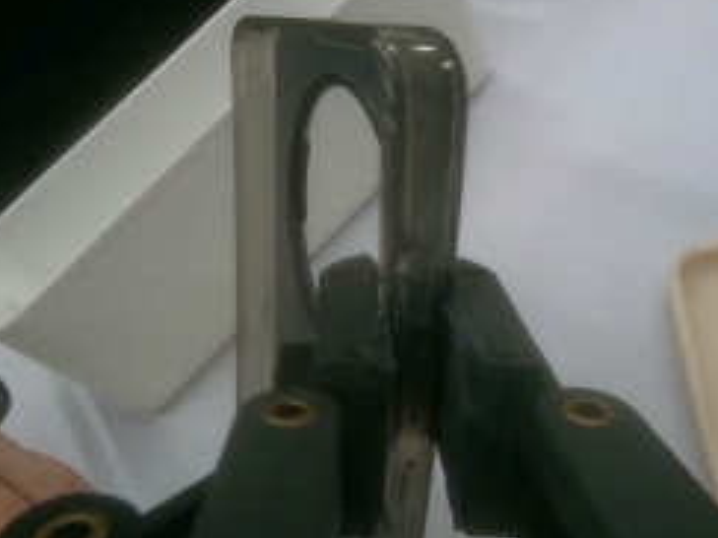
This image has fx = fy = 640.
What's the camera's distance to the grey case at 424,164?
approximately 8.7 cm
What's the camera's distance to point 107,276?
approximately 26.9 cm
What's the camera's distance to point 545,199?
approximately 28.2 cm
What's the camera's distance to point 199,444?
approximately 29.4 cm
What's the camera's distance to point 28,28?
approximately 61.8 cm
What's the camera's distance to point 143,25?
approximately 69.3 cm
